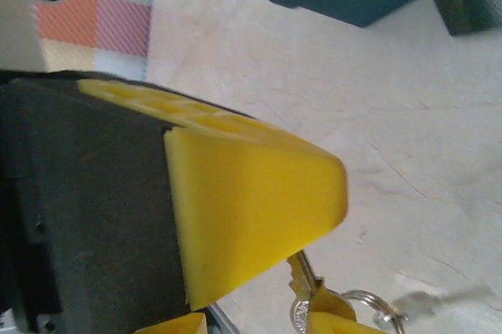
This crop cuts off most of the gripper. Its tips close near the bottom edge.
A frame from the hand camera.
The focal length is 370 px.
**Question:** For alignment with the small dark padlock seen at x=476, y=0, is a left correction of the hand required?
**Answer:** No.

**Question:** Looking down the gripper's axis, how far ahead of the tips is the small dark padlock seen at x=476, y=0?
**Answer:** The small dark padlock seen at x=476, y=0 is 12.0 cm ahead.

